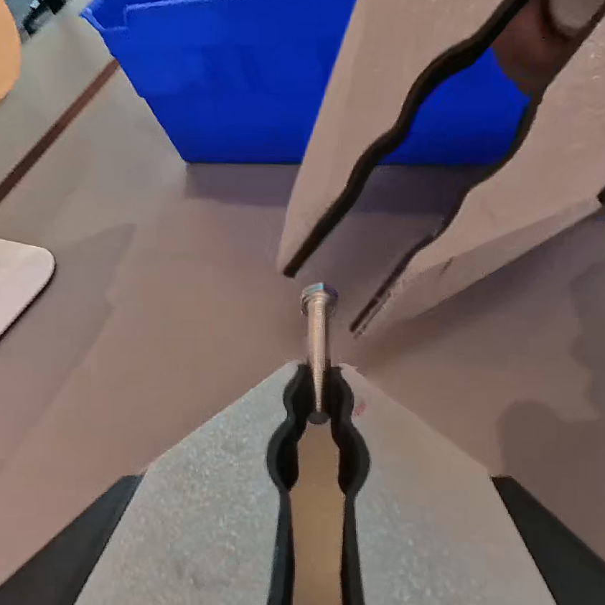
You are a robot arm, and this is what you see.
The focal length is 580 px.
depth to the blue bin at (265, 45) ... 0.34m.
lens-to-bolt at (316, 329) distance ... 0.15m.
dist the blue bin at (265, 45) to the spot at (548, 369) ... 0.22m.
